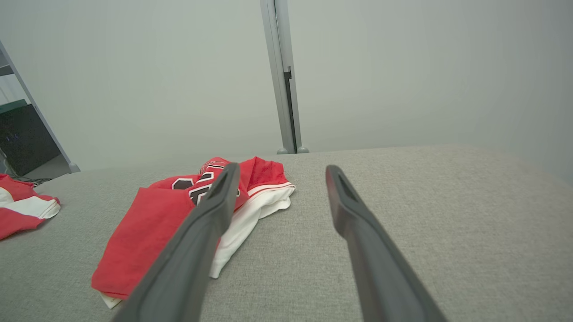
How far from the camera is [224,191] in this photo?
89mm

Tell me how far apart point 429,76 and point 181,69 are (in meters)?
0.714

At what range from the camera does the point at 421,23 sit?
0.517 metres

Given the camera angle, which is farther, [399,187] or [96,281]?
[399,187]

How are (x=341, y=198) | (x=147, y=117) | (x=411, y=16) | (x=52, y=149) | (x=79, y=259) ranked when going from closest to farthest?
(x=341, y=198)
(x=79, y=259)
(x=411, y=16)
(x=147, y=117)
(x=52, y=149)

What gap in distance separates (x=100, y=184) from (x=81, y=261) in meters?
0.238

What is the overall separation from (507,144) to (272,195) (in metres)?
0.760

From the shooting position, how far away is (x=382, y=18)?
52.6 cm

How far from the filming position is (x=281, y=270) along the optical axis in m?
0.210

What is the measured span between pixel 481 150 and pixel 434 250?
272mm

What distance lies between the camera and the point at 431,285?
181 mm

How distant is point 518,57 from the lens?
0.509 metres

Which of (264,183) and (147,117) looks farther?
(147,117)

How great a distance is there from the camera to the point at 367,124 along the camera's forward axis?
0.661 metres

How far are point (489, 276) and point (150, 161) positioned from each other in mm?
990

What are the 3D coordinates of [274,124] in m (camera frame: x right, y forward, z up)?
(-0.036, 0.706, 0.114)

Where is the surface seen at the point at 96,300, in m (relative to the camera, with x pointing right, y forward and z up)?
(-0.190, 0.207, -0.142)

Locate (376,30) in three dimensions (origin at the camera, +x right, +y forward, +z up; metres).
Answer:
(0.227, 0.540, 0.324)

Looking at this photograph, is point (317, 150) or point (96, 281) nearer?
point (96, 281)

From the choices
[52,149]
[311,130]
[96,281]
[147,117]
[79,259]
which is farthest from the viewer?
[52,149]

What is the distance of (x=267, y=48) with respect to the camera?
0.600m

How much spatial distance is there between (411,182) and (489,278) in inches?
5.76

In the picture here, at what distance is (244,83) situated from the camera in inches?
25.77
